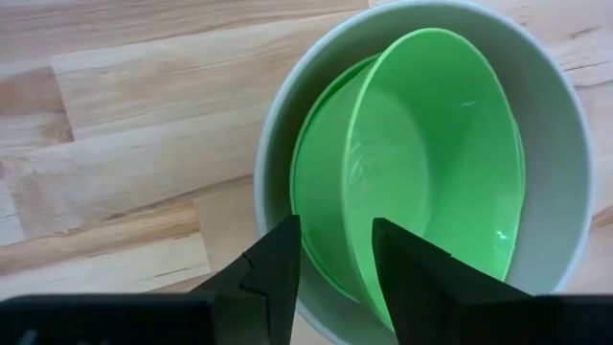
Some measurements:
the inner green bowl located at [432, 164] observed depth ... 17 cm
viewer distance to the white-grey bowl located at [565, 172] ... 15 cm
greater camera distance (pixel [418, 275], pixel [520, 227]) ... Pixel [520, 227]
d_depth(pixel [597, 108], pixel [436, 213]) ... 6 cm
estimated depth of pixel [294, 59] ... 19 cm
